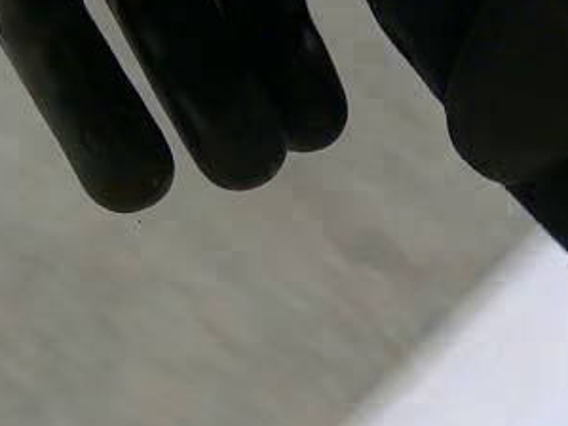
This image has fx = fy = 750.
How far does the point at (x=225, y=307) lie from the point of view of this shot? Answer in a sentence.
I'd say 59.9 cm.
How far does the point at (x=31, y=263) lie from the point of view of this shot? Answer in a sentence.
I'd say 55.8 cm.
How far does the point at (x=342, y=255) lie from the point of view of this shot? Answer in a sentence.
I'd say 62.8 cm.
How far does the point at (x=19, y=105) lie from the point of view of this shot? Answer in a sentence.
I'd say 55.9 cm.
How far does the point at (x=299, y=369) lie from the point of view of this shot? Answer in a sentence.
I'd say 61.5 cm.
